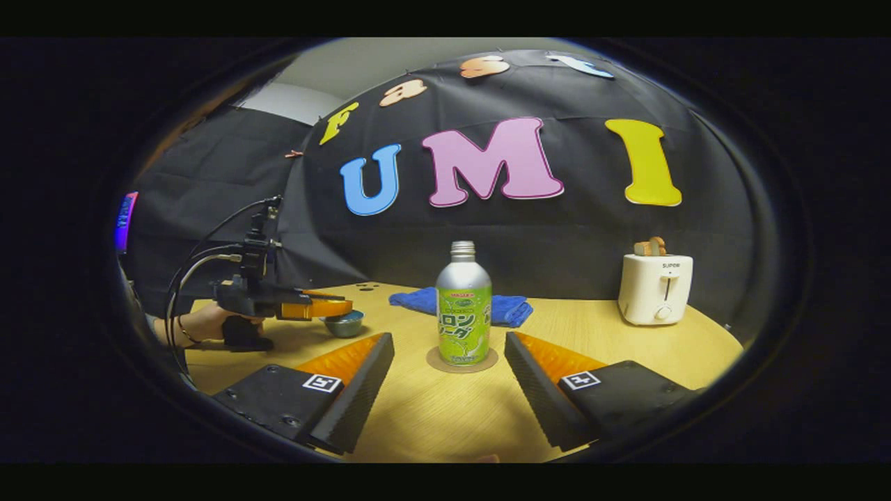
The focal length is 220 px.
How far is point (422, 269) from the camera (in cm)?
73.4
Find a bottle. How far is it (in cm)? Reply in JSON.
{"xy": [462, 282], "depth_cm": 25.1}
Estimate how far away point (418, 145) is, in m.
0.63
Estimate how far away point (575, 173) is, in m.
0.46
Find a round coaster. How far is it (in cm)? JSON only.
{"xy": [434, 359], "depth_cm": 29.6}
